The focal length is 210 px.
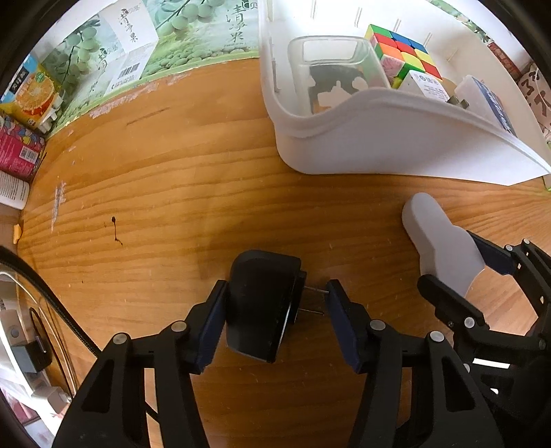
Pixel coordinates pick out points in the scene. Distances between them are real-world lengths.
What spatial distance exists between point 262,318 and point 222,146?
0.11 metres

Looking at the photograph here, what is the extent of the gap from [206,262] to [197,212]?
32 millimetres

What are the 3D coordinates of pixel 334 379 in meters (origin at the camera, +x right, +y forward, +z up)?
(0.040, 0.115, -0.102)

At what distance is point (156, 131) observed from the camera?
14.1cm

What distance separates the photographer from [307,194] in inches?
5.23

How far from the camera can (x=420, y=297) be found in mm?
123

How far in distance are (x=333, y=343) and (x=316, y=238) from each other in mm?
69

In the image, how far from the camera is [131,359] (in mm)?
55

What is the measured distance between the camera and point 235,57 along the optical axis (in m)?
0.15

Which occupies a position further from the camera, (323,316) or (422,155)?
(323,316)

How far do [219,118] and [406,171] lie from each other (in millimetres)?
143

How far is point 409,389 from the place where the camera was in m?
0.11

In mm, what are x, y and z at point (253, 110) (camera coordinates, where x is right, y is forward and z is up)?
(-17, 142, 92)

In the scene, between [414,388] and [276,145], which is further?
[276,145]

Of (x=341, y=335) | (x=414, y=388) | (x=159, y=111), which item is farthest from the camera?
(x=159, y=111)

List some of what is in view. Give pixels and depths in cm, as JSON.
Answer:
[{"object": "black plug", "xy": [261, 304], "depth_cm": 10.0}]

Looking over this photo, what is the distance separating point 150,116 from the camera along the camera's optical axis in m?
0.14

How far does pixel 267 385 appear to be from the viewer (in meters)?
0.11
